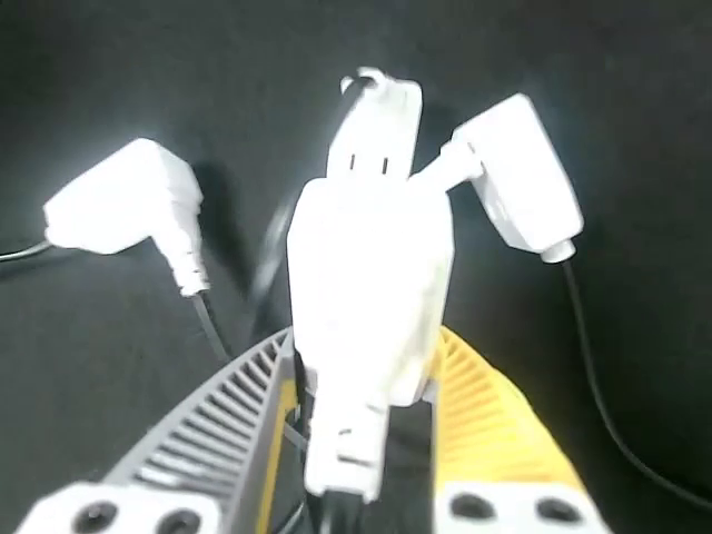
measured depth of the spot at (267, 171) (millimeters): 192
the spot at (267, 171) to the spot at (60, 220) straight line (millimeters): 74
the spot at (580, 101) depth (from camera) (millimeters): 179
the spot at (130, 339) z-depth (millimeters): 197
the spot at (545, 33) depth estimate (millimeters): 182
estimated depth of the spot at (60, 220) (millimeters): 178
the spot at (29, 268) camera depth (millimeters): 205
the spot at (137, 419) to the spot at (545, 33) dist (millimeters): 208
